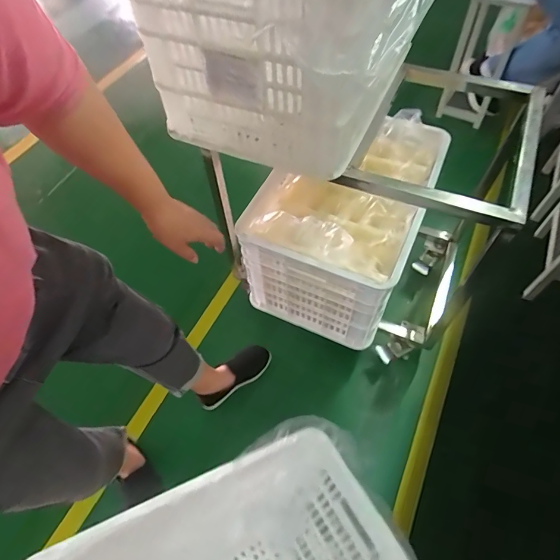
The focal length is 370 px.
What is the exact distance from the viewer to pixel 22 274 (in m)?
0.284

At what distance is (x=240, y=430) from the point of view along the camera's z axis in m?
1.007

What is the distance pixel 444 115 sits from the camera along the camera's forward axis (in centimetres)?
182.6

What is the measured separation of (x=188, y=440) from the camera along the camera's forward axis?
980mm

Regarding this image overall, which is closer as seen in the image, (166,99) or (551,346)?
(166,99)

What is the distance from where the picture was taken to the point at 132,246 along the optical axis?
0.908 metres

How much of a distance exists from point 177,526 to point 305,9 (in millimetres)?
777

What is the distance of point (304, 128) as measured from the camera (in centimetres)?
56.1

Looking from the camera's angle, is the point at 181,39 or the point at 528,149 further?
the point at 528,149

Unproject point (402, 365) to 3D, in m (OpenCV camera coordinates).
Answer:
(0.349, 0.243, 1.059)

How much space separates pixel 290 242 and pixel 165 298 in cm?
36.6

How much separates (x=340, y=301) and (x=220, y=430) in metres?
0.491

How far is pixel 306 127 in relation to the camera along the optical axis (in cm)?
55.5

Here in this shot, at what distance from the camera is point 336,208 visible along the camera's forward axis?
94.2 cm

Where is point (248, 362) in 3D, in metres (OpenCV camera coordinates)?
(-0.090, 0.234, 1.058)

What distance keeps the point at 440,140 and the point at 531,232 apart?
68.9 cm

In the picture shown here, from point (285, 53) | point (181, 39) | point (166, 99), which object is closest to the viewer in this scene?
point (285, 53)

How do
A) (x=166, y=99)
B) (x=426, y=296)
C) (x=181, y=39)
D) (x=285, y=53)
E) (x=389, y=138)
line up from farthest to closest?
(x=426, y=296) > (x=389, y=138) > (x=166, y=99) > (x=181, y=39) > (x=285, y=53)

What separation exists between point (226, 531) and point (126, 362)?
13.64 inches

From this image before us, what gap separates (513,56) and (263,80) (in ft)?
4.609

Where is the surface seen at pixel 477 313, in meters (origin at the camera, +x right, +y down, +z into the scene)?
(0.780, 0.133, 1.474)

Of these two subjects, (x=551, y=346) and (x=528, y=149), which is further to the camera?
(x=551, y=346)

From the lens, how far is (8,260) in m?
0.262
